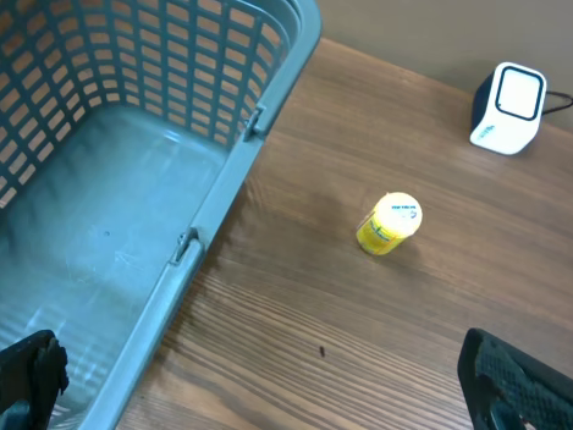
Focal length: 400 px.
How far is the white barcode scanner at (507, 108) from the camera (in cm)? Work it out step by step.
Physical span ≈ 14.2 cm
Edges: (496, 152), (518, 65)
Span in pixels = √((518 − 496)² + (152 − 65)²) = 90 px
Distance from the camera = focal length × physical span / span in pixels = 400 × 14.2 / 90 = 63.1 cm
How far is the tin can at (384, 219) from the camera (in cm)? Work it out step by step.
Physical span ≈ 5.0 cm
Edges: (374, 209), (403, 238)
Span in pixels = √((403 − 374)² + (238 − 209)²) = 41 px
Distance from the camera = focal length × physical span / span in pixels = 400 × 5.0 / 41 = 48.8 cm
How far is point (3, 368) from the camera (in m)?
0.07
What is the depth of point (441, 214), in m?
0.60
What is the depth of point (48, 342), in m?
0.09
